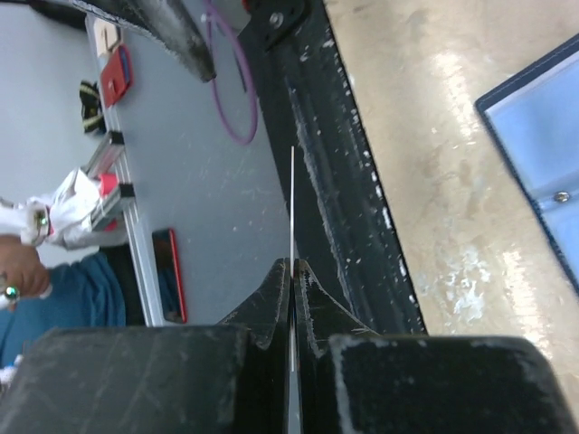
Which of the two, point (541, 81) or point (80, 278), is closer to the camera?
point (541, 81)

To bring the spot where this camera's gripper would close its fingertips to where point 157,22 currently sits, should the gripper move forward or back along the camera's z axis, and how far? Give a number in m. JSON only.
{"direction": "back", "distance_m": 0.066}

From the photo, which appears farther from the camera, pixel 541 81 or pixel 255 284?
pixel 255 284

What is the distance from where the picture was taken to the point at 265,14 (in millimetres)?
366

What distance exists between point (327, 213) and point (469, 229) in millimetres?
128

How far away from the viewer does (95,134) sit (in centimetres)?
229.3

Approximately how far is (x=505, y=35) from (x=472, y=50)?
2.0 cm

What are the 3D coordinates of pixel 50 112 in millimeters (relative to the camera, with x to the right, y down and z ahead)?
(-1497, -669, 2136)

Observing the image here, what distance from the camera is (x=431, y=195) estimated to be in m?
0.27

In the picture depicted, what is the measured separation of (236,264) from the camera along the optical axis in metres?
0.45

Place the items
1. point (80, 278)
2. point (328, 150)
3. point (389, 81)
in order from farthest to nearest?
1. point (80, 278)
2. point (328, 150)
3. point (389, 81)

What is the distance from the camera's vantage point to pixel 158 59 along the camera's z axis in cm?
55.3

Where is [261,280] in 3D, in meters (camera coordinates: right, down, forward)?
(-0.042, 0.069, 0.421)

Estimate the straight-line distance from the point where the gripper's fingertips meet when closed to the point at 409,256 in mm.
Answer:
167

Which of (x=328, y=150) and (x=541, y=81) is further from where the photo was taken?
(x=328, y=150)

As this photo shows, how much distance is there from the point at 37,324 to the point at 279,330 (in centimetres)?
99.8

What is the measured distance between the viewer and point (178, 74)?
51.4 cm

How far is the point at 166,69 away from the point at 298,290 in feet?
1.78

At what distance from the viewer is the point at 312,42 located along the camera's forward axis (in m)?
0.33

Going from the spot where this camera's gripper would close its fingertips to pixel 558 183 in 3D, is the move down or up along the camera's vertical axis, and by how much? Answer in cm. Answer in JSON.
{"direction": "up", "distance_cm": 4.1}

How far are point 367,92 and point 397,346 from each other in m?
0.30

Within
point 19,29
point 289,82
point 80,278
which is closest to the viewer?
point 289,82

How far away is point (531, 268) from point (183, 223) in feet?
1.50

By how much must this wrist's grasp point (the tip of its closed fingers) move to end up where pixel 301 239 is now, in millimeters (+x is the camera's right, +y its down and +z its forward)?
(7, -1, 214)

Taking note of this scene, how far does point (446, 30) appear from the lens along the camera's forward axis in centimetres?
24.9

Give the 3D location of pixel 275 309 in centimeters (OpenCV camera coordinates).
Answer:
(-0.5, 2.2, 8.8)

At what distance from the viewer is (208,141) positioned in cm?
47.4
